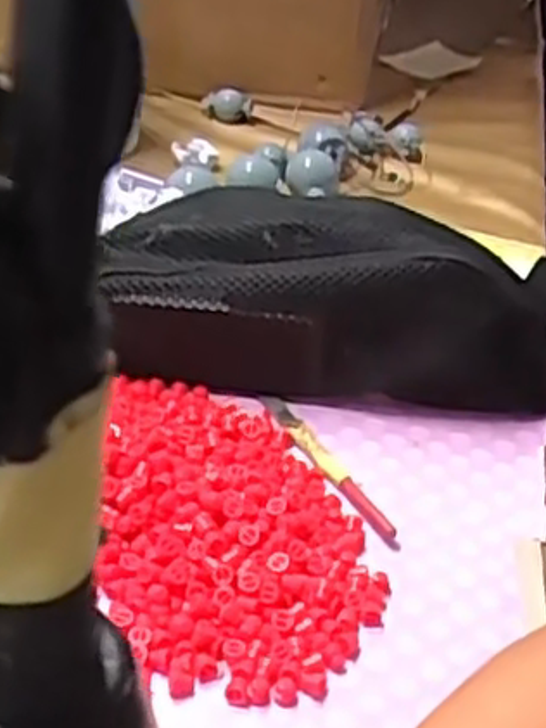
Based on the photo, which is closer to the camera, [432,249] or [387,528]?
[387,528]

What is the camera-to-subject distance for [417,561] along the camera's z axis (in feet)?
1.655

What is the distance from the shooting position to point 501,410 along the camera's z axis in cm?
60.6

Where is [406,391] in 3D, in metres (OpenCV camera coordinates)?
(0.075, 0.015, 0.601)

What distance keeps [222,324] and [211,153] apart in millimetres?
309

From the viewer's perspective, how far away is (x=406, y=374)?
1.949 feet

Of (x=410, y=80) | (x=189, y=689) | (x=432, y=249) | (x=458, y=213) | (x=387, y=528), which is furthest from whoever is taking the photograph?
(x=410, y=80)

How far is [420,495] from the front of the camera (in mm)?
546

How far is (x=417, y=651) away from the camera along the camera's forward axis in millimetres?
462

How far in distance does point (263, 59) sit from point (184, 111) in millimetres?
103

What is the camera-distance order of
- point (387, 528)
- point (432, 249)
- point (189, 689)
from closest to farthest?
1. point (189, 689)
2. point (387, 528)
3. point (432, 249)

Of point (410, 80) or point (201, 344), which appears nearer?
point (201, 344)

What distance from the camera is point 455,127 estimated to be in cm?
95.8

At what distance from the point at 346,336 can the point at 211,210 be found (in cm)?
11.6

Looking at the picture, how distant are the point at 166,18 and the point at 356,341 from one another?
1.627 ft

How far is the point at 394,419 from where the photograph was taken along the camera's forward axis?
0.594 m

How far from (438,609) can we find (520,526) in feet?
0.243

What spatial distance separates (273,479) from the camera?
0.528m

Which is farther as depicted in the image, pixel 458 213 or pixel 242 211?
pixel 458 213

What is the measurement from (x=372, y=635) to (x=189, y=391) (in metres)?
0.188

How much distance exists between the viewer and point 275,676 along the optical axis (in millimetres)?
436

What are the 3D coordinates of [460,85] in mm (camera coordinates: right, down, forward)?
(178, -262, 1037)

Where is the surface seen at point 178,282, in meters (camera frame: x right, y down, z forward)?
(-0.050, -0.043, 0.584)
